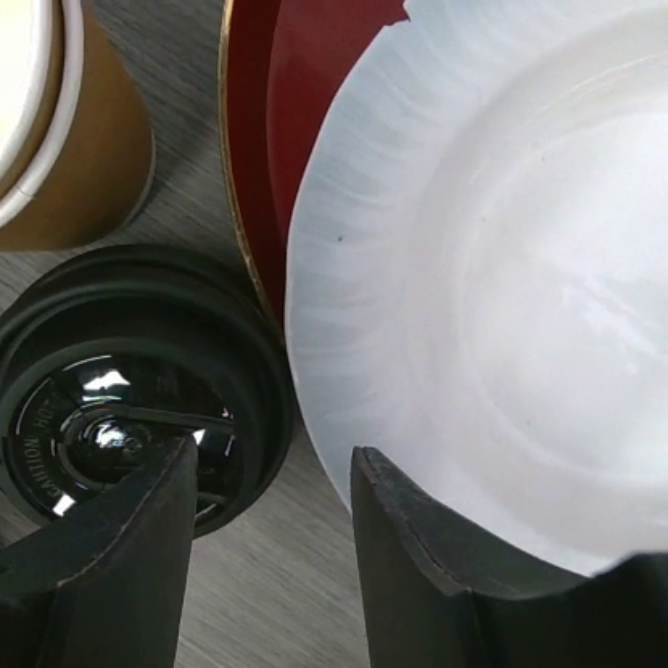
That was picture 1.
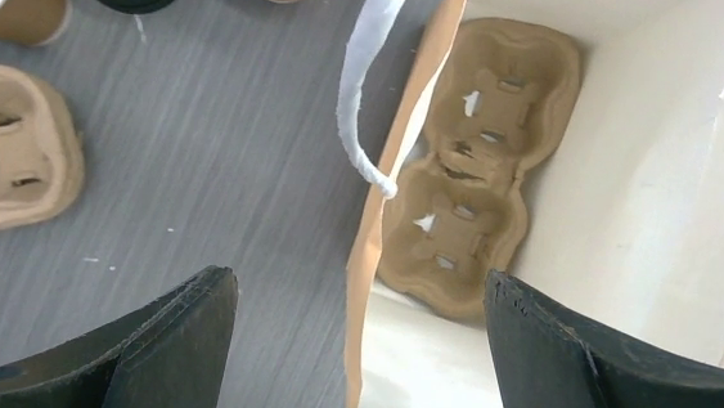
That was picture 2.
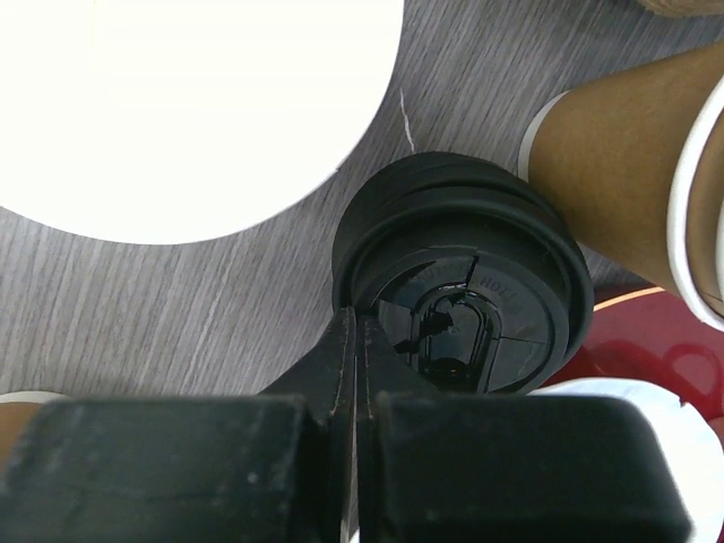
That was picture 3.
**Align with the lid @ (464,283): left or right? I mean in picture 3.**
right

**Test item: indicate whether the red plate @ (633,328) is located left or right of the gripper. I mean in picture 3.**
right

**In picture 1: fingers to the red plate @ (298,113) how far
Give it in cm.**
11.6

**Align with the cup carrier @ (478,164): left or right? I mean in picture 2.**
right

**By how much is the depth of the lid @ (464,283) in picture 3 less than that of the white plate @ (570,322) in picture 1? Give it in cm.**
5.2

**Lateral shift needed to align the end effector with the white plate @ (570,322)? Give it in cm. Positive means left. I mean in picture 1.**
-8.9

